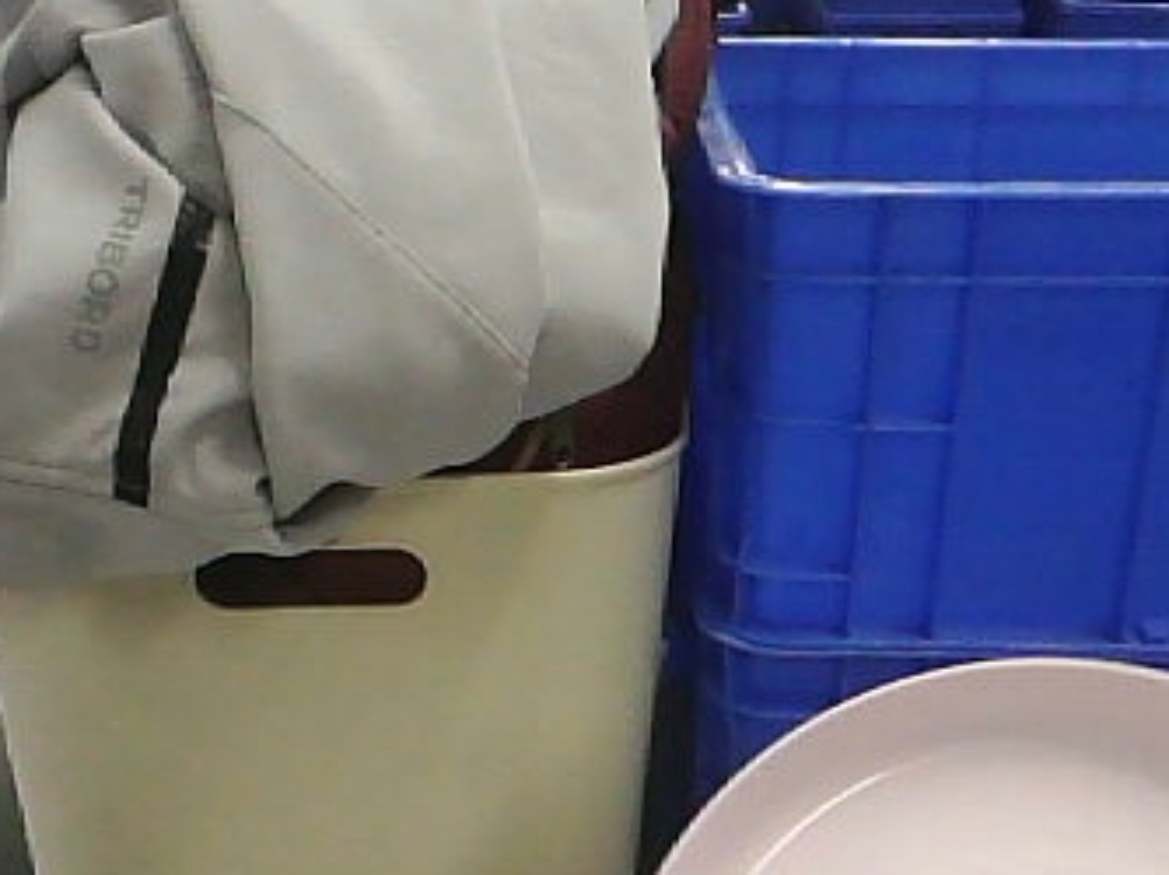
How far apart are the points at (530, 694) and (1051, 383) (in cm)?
20.3
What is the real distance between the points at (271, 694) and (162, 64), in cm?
22.1
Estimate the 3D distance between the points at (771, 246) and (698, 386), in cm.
6.8
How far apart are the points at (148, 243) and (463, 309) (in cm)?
8.5
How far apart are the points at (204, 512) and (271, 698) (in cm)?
14.2
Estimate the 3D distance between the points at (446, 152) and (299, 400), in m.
0.082
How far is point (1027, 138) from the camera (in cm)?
82.3
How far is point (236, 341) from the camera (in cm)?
45.1
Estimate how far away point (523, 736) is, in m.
0.605
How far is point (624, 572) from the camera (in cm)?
58.8
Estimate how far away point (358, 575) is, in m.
0.585
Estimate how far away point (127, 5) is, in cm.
46.9
